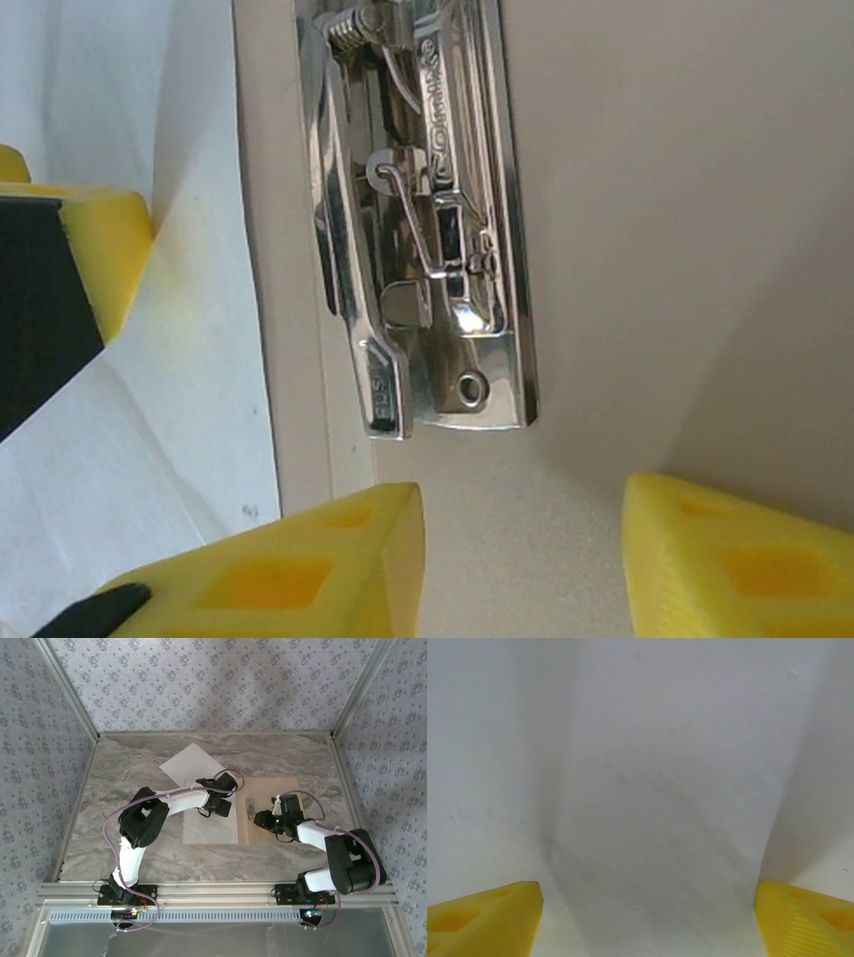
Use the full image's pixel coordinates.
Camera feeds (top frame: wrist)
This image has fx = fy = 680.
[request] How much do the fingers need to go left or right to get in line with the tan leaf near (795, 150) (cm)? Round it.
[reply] 3 centimetres right
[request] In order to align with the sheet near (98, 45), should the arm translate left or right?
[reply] left
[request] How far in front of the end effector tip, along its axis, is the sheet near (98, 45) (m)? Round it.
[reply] 0.13 metres
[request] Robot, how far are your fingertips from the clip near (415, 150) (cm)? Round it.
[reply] 6 centimetres
